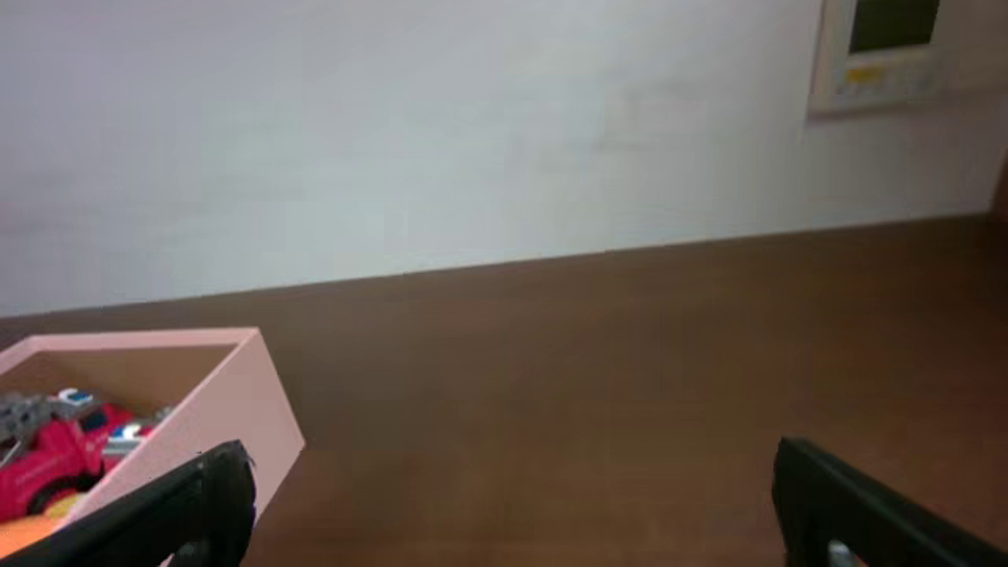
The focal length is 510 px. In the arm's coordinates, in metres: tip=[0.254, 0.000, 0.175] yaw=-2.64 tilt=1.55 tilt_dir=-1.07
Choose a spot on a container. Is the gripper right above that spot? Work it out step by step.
Container: pixel (221, 400)
Going straight down, the gripper lands: below the image
Error right in the image ≈ -0.179 m
Error up in the image ≈ 0.169 m
Image right, in the arm's axes = (cos(yaw), sin(yaw)) = (cos(-2.64), sin(-2.64)) = (-0.877, -0.481)
Image up, in the arm's axes = (-sin(yaw), cos(yaw)) = (0.481, -0.877)
Move = error right · image right + error up · image up = -0.179 · (-0.877, -0.481) + 0.169 · (0.481, -0.877) = (0.238, -0.062) m
New position = tip + move = (0.254, 0.000) + (0.238, -0.062) = (0.492, -0.062) m
Distance to move = √(0.238² + (-0.062)²) = 0.246 m
Lined up (within 0.02 m)? 0.246 ≥ 0.02, so no
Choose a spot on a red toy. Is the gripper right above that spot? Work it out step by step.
Red toy: pixel (57, 449)
Going straight down, the gripper lands: below the image
Error right in the image ≈ -0.304 m
Error up in the image ≈ 0.175 m
Image right, in the arm's axes = (cos(yaw), sin(yaw)) = (cos(-2.64), sin(-2.64)) = (-0.877, -0.481)
Image up, in the arm's axes = (-sin(yaw), cos(yaw)) = (0.481, -0.877)
Move = error right · image right + error up · image up = -0.304 · (-0.877, -0.481) + 0.175 · (0.481, -0.877) = (0.351, -0.007) m
New position = tip + move = (0.254, 0.000) + (0.351, -0.007) = (0.605, -0.007) m
Distance to move = √(0.351² + (-0.007)²) = 0.351 m
Lined up (within 0.02 m)? 0.351 ≥ 0.02, so no
